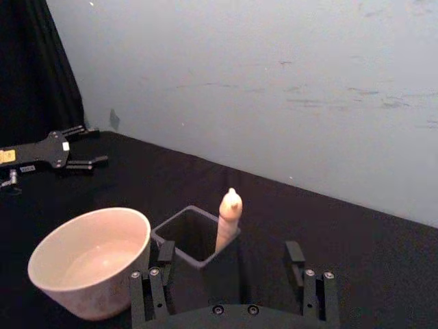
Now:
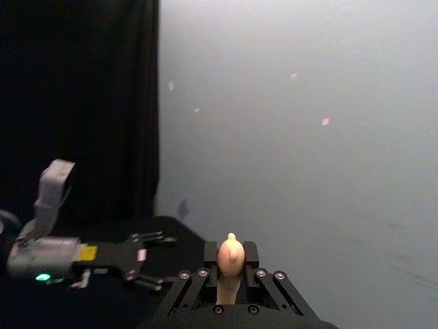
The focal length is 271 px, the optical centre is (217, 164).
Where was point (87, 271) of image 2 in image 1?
[13, 171]
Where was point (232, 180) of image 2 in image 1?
[148, 71]
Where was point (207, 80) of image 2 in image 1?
out of view
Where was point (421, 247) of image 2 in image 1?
[307, 74]
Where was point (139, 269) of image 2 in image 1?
[67, 157]
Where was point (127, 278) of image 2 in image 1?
[56, 166]
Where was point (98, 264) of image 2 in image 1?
[22, 163]
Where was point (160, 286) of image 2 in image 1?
[92, 165]
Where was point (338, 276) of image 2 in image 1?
[253, 126]
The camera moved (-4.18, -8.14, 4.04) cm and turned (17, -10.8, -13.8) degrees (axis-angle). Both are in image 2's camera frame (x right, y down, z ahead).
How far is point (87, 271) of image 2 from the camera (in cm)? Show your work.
Same point in image 1: (13, 171)
Lens distortion: small
Corrected for the turn = (13, 171) rotated by (-17, 10.8, 13.8) degrees = (74, 208)
Parallax in y = 208 − 271 = -63 px
Pixels from centre = 208 − 164 = 44 px
Depth = (focal length × move down − pixels from centre × move ahead) / parallax = (271 × (-8.14) − 44 × 4.04) / (-63) = (-2205.94 − 177.76) / (-63) = -2383.7 / (-63) = 37.8 cm
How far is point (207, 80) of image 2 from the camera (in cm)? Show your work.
Same point in image 1: out of view, so can't triangulate
Depth ≈ 74.7 cm
